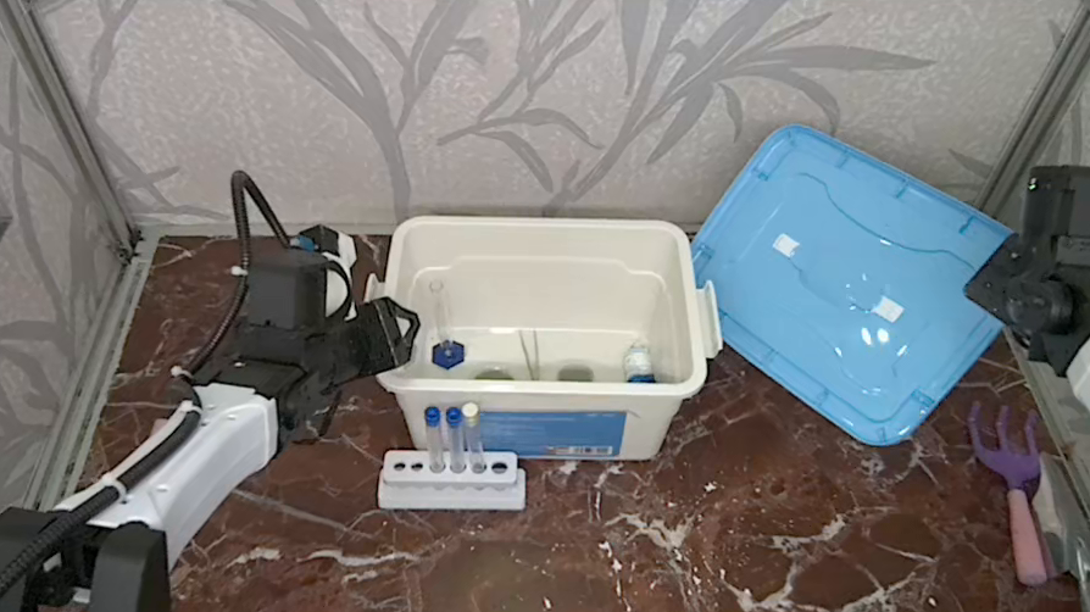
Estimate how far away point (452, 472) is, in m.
0.961
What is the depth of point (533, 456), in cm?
100.0
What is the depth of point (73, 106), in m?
1.099
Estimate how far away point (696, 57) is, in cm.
108.9
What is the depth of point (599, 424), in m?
0.934
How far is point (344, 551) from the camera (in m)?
0.949
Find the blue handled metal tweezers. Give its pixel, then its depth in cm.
(506, 607), 90.8 cm
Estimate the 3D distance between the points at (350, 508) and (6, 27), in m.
0.657
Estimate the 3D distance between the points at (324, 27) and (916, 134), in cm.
77.0
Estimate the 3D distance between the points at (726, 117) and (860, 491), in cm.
49.2
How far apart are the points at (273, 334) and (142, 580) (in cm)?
28.4
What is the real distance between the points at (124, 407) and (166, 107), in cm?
37.8
